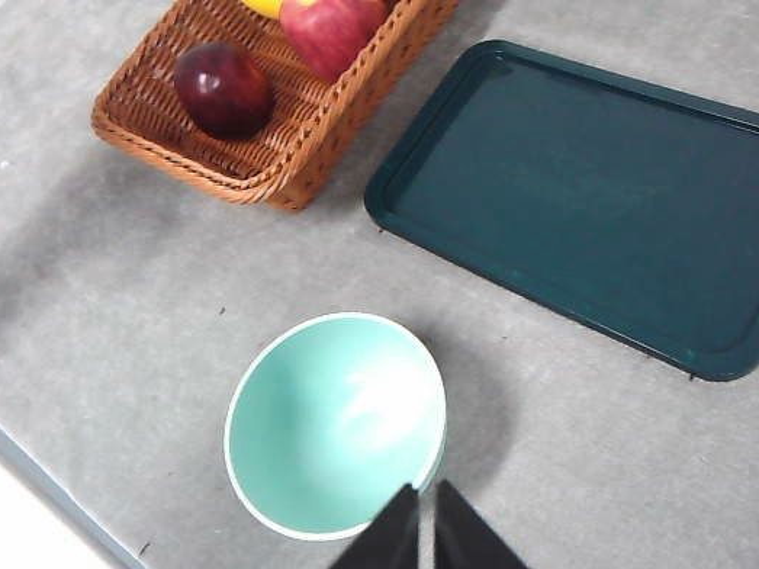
| required jaw opening for the red apple at column 224, row 87 | 5.8 cm |
| depth reading for the bowl at column 335, row 412 | 39.3 cm |
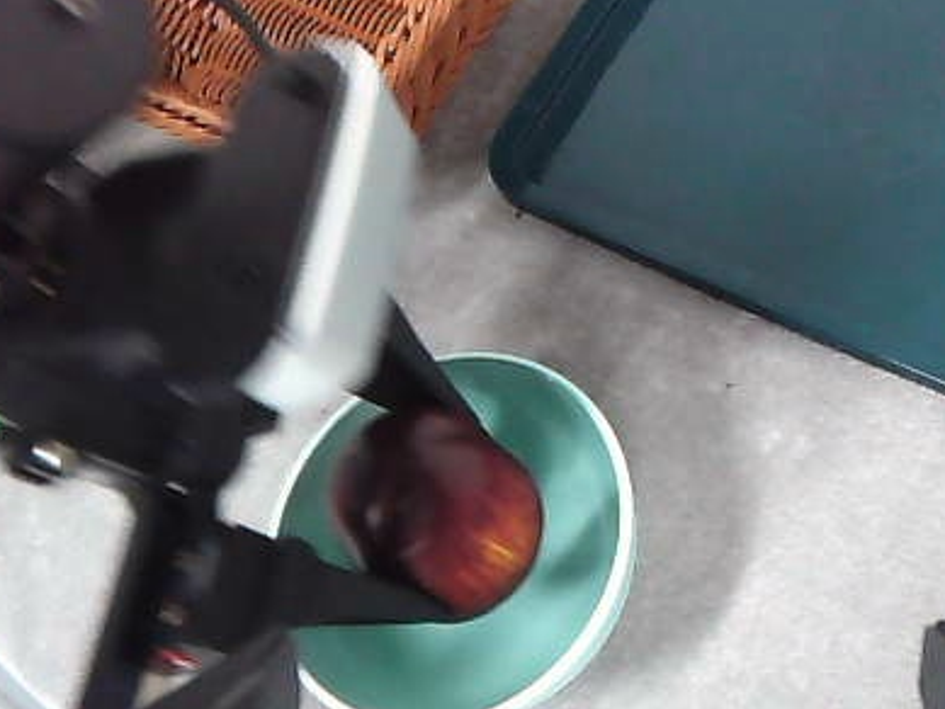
| depth reading for the red apple at column 436, row 508 | 28.6 cm |
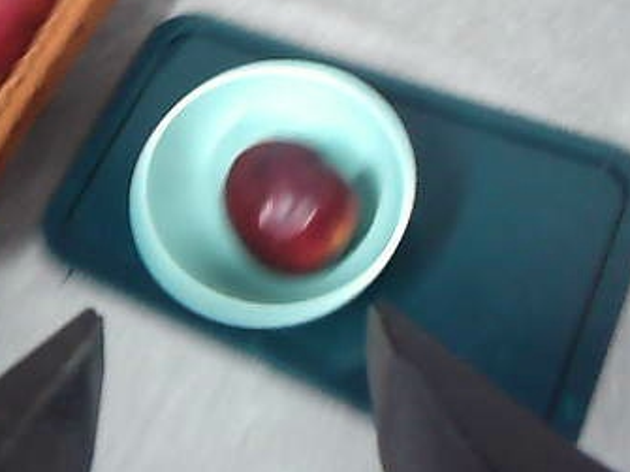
| depth reading for the dark teal rectangular tray | 38.7 cm |
